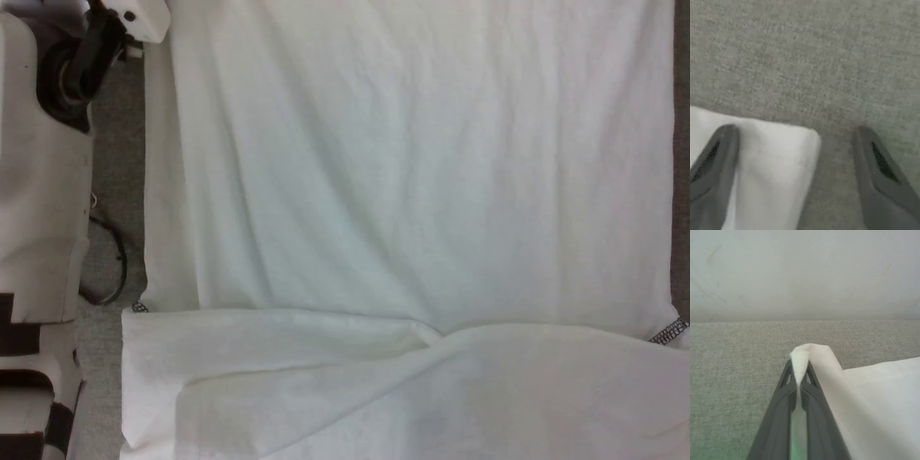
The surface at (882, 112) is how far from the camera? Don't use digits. Eleven centimetres.
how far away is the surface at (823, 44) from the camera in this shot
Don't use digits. Eleven centimetres.
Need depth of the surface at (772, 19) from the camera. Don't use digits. Twelve centimetres.
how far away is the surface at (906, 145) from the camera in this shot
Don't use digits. Eleven centimetres.
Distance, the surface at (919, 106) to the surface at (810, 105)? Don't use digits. Three centimetres.
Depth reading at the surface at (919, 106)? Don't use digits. Eleven centimetres.
